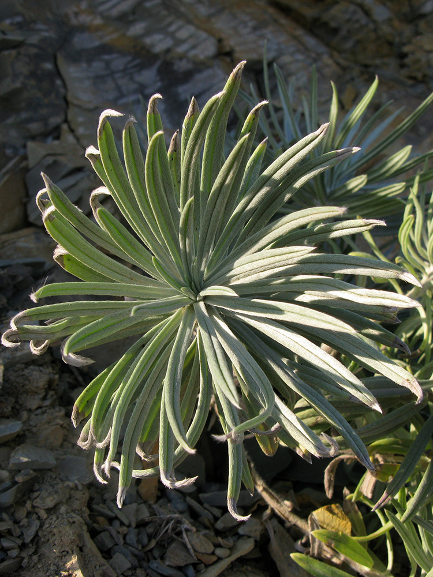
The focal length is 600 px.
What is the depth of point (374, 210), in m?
0.34
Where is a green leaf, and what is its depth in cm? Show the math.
Position in the image: (344, 546)
Endpoints: (316, 529), (373, 562)
Size in the image = sqrt((373 - 316)^2 + (562 - 529)^2) = 66 px
Physical size ≈ 3.0 cm
Distance from the camera = focal length * physical size / size in the image = 600 * 3.0 / 66 = 27.3 cm
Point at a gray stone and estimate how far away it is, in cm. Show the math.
Position in the image: (31, 458)
Endpoints: (10, 457), (55, 458)
Size in the image = sqrt((55 - 10)^2 + (458 - 457)^2) = 45 px
Physical size ≈ 2.0 cm
Distance from the camera = focal length * physical size / size in the image = 600 * 2.0 / 45 = 26.7 cm
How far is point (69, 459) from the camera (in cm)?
28.8
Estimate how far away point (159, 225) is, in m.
0.24
